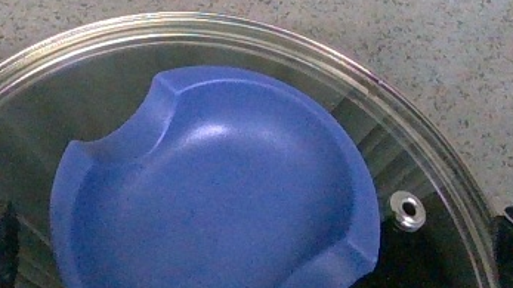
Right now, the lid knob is 8 millimetres from the gripper tips.
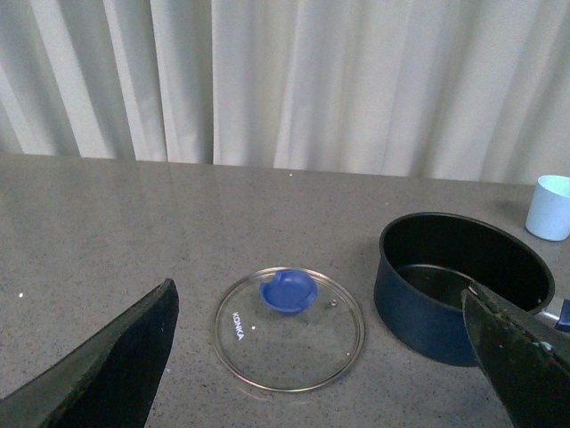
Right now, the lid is 304 millimetres from the gripper tips.
